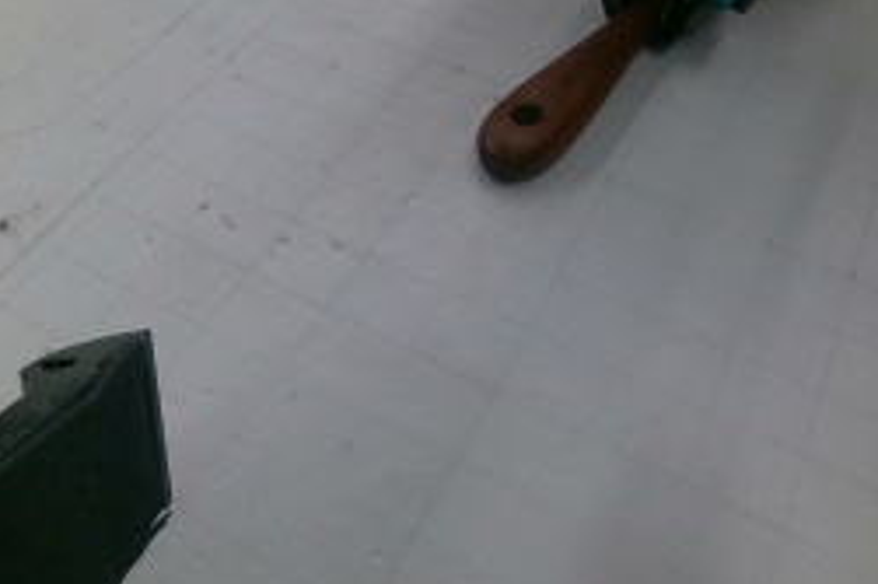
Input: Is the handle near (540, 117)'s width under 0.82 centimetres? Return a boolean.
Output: false
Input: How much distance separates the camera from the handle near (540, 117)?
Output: 8.7 inches
